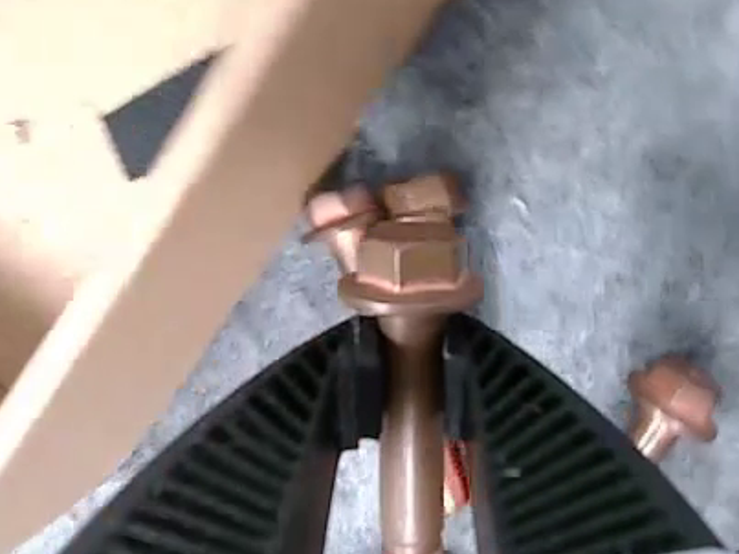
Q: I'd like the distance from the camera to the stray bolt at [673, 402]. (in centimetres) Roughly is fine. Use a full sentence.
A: The z-distance from the camera to the stray bolt at [673, 402] is 16cm.
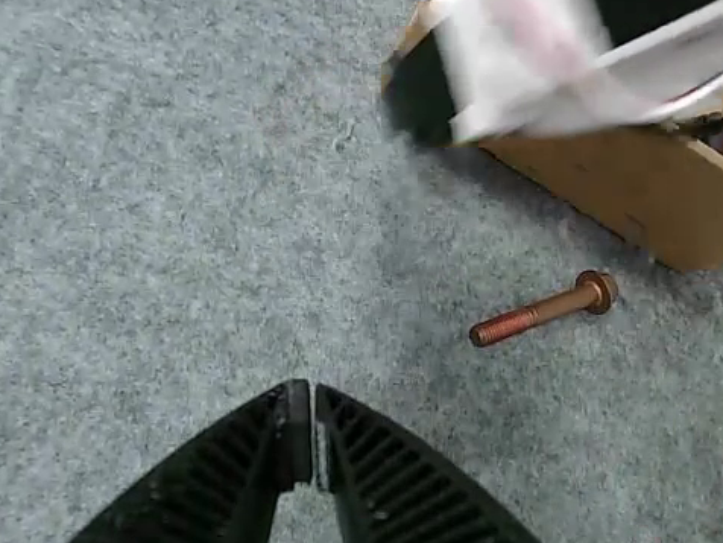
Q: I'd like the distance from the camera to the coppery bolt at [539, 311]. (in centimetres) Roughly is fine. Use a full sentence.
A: The z-distance from the camera to the coppery bolt at [539, 311] is 28cm.
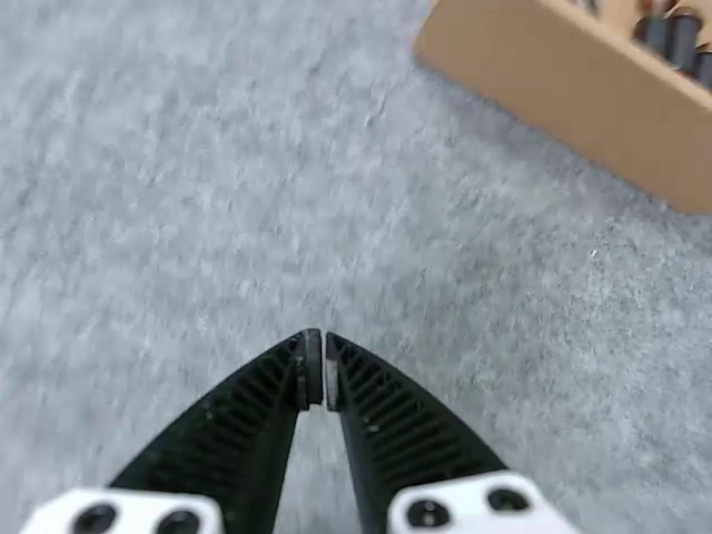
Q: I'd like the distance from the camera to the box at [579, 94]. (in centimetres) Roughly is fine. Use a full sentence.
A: The z-distance from the camera to the box at [579, 94] is 21cm.
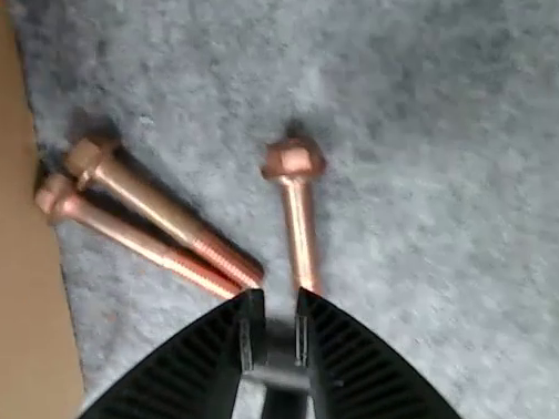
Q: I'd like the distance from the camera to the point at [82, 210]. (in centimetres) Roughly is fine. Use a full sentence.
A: The z-distance from the camera to the point at [82, 210] is 17cm.
